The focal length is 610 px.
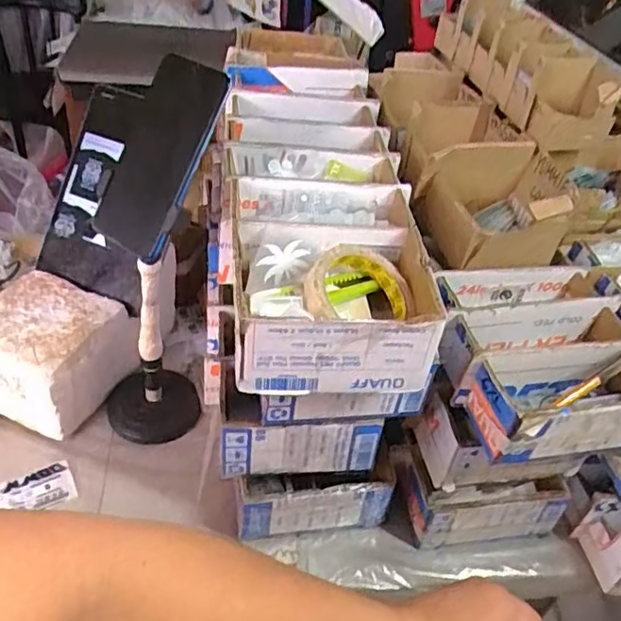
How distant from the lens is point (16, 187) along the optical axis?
50.53 inches

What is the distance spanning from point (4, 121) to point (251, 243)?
7.756 feet

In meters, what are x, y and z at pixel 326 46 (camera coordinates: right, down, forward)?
(0.022, -0.375, 0.867)

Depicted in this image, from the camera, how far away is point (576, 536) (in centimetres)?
64.8

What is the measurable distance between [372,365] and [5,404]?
452 millimetres

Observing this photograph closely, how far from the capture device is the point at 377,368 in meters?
0.469

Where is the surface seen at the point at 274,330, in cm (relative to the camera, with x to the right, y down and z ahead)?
(-2.6, 1.4, 43.1)

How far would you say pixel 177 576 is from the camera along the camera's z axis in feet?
1.065

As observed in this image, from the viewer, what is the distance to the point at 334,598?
38.7cm

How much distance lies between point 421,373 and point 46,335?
422 mm

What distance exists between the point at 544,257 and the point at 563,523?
283 millimetres

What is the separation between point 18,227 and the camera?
1299 mm

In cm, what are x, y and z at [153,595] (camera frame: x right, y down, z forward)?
(-8.1, 14.7, 31.4)

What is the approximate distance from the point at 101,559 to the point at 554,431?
357mm

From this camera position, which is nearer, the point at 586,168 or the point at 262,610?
the point at 262,610

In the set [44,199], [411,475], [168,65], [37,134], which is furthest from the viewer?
[37,134]

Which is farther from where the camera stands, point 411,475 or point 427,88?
point 427,88

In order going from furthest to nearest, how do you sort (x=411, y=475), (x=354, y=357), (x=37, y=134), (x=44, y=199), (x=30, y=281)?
1. (x=37, y=134)
2. (x=44, y=199)
3. (x=30, y=281)
4. (x=411, y=475)
5. (x=354, y=357)

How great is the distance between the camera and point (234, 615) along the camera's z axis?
33.9cm

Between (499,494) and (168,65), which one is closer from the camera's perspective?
(168,65)

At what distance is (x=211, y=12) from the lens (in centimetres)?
253.4

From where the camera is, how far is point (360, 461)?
596mm

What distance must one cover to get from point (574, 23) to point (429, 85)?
918 millimetres
